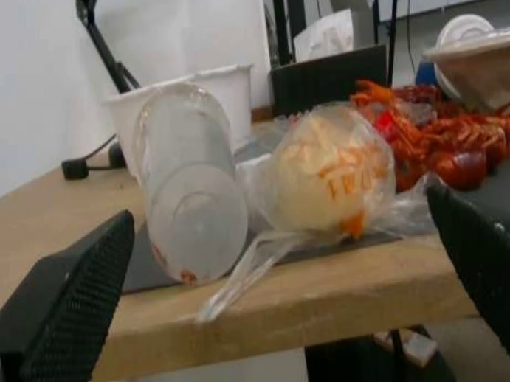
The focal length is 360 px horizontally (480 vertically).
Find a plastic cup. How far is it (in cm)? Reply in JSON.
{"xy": [182, 157], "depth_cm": 20.3}
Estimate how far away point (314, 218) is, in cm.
20.3
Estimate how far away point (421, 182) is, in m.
0.221
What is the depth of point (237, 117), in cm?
48.6
